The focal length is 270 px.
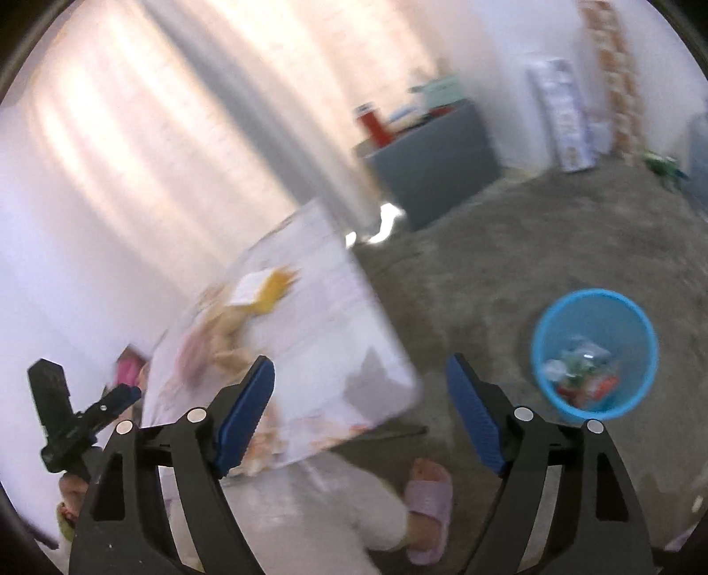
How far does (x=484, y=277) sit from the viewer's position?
77.3 cm

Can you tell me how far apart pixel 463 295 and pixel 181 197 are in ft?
3.899

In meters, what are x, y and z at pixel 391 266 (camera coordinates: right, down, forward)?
(0.127, -0.096, 1.045)

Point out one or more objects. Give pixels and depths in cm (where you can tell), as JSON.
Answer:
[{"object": "round blue plastic bin", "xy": [595, 305]}, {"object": "floor", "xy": [487, 266], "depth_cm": 79.5}]

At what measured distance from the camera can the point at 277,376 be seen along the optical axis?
0.919 ft

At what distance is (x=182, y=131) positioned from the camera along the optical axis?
0.817 metres

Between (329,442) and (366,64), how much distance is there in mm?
1331

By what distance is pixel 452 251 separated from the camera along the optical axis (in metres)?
0.920

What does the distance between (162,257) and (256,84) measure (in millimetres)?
883

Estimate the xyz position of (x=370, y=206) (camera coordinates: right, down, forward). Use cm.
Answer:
(5.4, -40.0, 123.3)

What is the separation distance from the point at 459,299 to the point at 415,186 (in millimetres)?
499

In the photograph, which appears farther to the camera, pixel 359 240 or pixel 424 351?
pixel 359 240

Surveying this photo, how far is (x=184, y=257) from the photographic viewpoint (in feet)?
3.583

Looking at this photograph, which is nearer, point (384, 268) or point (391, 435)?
point (391, 435)

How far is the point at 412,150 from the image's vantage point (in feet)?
2.993

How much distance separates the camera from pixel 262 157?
1.006 m

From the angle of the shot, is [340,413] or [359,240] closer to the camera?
[340,413]

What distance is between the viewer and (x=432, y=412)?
1.961ft
